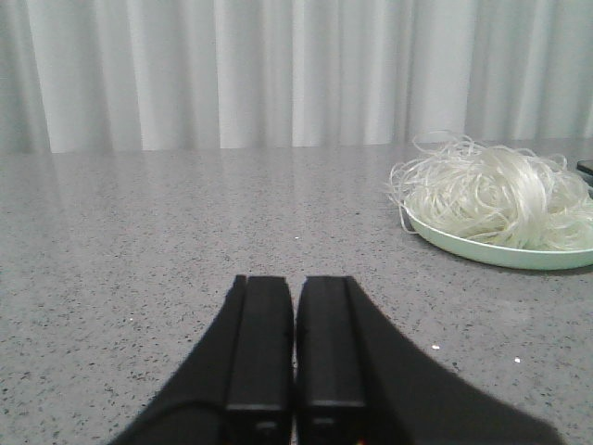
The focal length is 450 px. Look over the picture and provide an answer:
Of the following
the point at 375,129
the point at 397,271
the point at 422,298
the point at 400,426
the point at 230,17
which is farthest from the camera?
the point at 375,129

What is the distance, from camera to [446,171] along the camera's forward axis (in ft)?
1.35

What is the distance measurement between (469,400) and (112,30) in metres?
0.81

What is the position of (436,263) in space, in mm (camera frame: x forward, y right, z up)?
(366, 112, -50)

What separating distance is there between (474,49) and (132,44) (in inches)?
22.47

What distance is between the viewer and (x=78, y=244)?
1.376 feet

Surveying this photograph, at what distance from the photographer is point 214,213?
487 millimetres

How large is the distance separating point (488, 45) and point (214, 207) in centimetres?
57.7

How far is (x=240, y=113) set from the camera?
790 mm

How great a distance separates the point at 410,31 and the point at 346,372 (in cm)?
78.1

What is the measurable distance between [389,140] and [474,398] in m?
0.78

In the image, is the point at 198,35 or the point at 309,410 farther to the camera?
the point at 198,35

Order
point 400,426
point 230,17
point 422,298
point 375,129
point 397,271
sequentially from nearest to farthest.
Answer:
point 400,426 → point 422,298 → point 397,271 → point 230,17 → point 375,129

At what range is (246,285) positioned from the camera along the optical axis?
109 mm

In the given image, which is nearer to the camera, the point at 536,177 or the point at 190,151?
the point at 536,177

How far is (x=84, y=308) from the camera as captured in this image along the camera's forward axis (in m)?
0.31

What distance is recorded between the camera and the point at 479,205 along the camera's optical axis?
36.5 centimetres

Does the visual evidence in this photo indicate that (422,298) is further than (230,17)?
No

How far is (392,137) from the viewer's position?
82.0cm

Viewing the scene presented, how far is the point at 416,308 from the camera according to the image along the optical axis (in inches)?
12.03

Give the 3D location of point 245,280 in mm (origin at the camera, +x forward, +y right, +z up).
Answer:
(111, -13, -19)

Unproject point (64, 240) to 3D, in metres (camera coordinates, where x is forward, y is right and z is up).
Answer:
(0.427, -0.217, -0.036)

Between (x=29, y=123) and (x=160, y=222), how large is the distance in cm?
49.2
